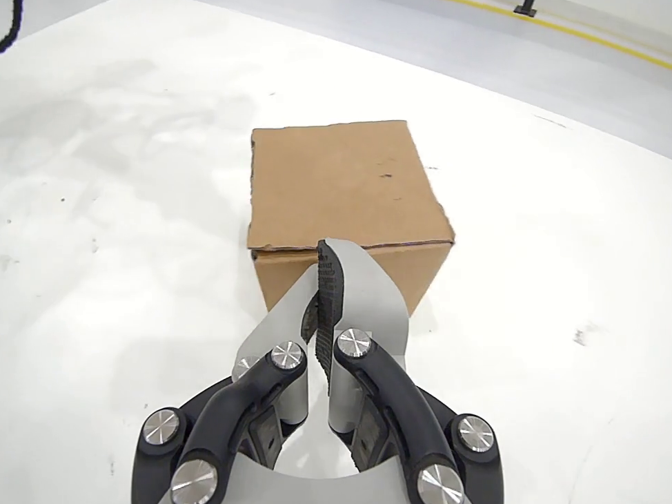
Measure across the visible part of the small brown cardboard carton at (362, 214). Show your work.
Actual span ≈ 8.1 cm
Edge pixels: (251, 211), (448, 218)
Span in the image = sqrt((448 - 251)^2 + (218 - 211)^2) = 197 px
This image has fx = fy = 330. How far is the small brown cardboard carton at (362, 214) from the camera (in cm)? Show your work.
Distance = focal length * actual span / span in the image = 330 * 8.1 / 197 = 13.6 cm
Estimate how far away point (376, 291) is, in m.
0.093
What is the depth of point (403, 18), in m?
1.864
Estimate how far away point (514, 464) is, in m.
0.156
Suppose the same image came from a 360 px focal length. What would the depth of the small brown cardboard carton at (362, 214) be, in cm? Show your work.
Distance = focal length * actual span / span in the image = 360 * 8.1 / 197 = 14.8 cm
